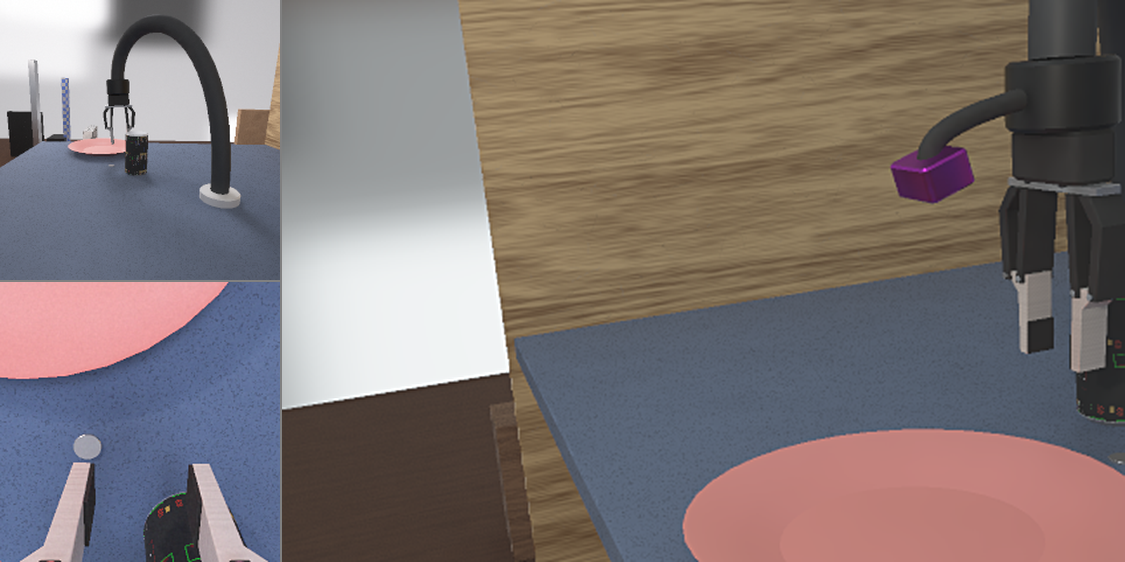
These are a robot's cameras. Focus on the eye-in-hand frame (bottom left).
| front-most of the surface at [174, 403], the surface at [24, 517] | The surface at [174, 403] |
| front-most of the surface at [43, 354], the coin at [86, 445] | The surface at [43, 354] |
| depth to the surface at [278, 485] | 25.7 cm |
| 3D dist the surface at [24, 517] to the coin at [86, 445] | 7.2 cm |
